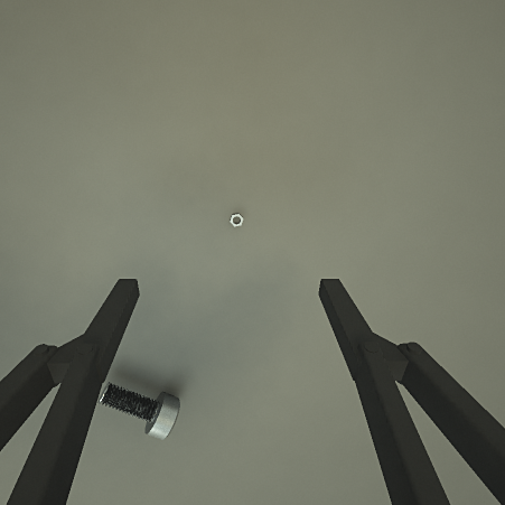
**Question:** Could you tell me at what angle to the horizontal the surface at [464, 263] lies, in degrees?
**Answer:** 0

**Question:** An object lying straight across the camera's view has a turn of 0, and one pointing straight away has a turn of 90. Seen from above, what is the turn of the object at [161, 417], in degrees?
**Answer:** 33

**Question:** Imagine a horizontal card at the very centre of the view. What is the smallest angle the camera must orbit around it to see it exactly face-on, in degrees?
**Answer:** 23

